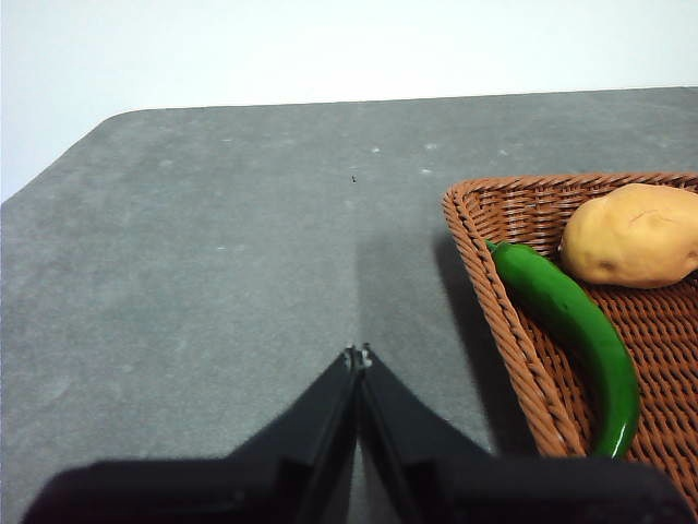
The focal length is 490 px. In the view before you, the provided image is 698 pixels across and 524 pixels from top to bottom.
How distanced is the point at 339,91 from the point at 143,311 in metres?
0.50

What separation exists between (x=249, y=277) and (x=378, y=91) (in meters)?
0.47

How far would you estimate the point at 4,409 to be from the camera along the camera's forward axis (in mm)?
269

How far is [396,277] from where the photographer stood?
0.36 metres

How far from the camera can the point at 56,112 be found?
0.71m

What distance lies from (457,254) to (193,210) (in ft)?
0.80

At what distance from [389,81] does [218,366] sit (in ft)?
1.84

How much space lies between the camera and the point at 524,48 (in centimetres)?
71.7

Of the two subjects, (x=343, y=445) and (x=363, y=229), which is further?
(x=363, y=229)

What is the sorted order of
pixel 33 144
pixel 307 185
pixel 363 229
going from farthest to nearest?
pixel 33 144, pixel 307 185, pixel 363 229

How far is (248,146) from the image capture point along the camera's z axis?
23.27 inches

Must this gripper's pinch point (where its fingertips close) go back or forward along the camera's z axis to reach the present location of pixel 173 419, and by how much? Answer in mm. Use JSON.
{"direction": "forward", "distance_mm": 128}

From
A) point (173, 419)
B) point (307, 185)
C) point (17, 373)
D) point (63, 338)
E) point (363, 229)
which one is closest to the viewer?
point (173, 419)

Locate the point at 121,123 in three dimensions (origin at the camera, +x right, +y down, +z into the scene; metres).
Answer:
(-0.321, -0.189, 0.677)

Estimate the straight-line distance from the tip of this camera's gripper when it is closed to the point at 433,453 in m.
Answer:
0.06

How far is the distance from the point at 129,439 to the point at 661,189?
336mm

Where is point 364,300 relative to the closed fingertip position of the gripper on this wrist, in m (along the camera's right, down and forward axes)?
(0.005, -0.001, 0.207)

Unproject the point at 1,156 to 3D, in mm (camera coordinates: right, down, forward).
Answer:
(-526, -157, 733)

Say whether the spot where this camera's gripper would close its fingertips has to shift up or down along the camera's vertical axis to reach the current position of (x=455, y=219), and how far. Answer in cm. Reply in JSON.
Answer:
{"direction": "up", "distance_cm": 5.3}

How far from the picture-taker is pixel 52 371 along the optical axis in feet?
0.96

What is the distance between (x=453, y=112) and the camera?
67.4 centimetres

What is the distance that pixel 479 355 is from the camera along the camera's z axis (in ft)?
0.96

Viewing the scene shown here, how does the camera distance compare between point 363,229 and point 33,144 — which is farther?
point 33,144

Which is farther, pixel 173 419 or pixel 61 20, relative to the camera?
pixel 61 20

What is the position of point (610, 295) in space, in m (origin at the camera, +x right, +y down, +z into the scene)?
(0.162, 0.021, 0.318)

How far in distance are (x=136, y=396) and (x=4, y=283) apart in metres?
0.18

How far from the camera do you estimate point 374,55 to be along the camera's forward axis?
707 mm
